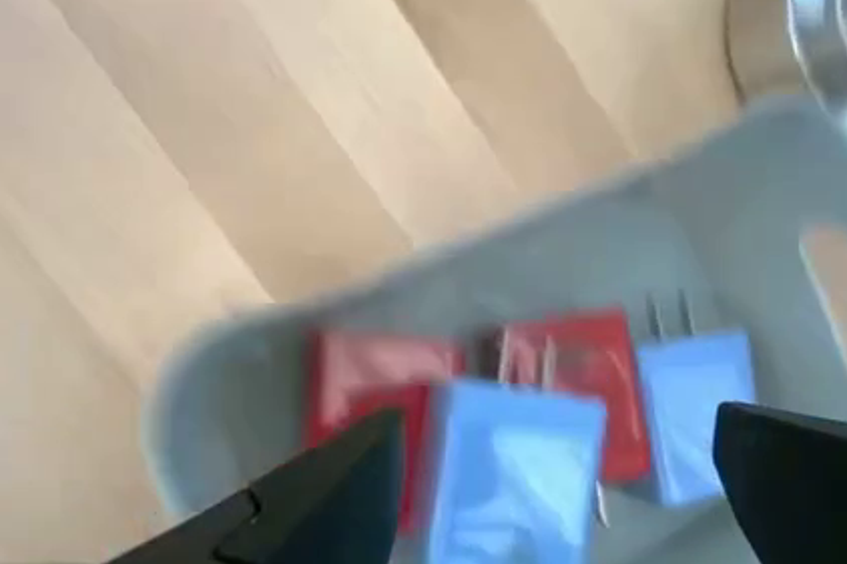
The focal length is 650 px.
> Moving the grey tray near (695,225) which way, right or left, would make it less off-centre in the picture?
left
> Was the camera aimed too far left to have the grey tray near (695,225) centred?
yes
